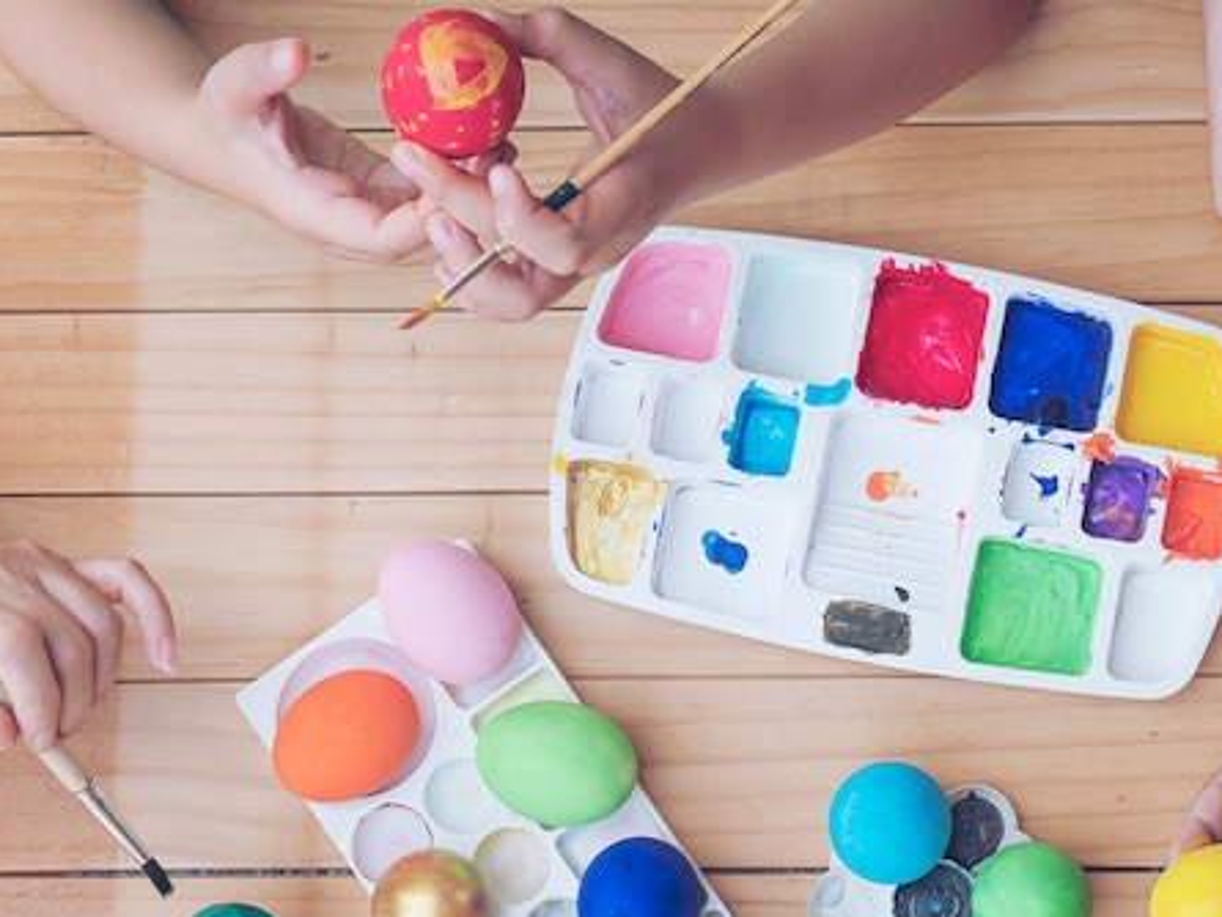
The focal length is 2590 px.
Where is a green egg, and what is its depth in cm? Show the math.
Pixel: (558, 761)
Edges: (479, 745), (638, 778)
Size in the image = sqrt((638 - 479)^2 + (778 - 745)^2) = 162 px
Real size ≈ 5.6 cm
Depth = focal length * real size / size in the image = 2590 * 5.6 / 162 = 89.5 cm
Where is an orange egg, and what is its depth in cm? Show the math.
Pixel: (347, 737)
Edges: (278, 778), (413, 698)
Size in the image = sqrt((413 - 278)^2 + (778 - 698)^2) = 157 px
Real size ≈ 5.4 cm
Depth = focal length * real size / size in the image = 2590 * 5.4 / 157 = 89.1 cm
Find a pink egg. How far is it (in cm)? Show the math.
Pixel: (448, 610)
Edges: (394, 553), (501, 668)
Size in the image = sqrt((501 - 394)^2 + (668 - 553)^2) = 157 px
Real size ≈ 5.5 cm
Depth = focal length * real size / size in the image = 2590 * 5.5 / 157 = 90.7 cm
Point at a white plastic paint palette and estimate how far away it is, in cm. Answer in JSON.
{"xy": [902, 459], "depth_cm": 93.3}
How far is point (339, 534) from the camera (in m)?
0.938
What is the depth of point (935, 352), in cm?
93.7
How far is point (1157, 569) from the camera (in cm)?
92.8
